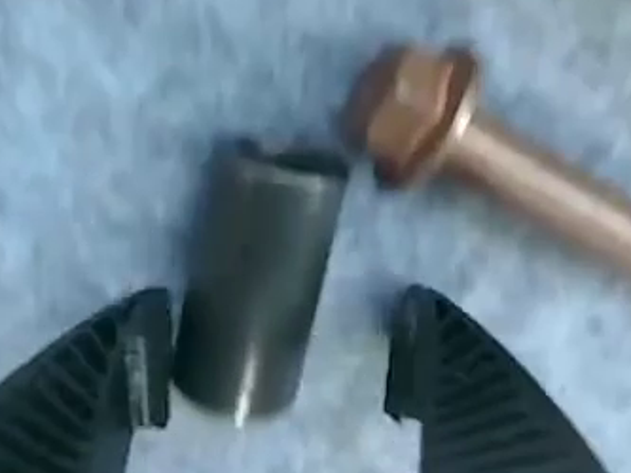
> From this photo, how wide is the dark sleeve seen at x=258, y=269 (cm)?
1.9 centimetres
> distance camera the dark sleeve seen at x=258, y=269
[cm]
11.6 centimetres
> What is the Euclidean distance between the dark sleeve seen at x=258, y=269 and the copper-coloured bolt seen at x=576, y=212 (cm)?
4.3 centimetres
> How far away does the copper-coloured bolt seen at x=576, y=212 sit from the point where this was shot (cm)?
11.6 centimetres
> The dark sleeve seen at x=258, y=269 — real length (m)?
0.036 metres
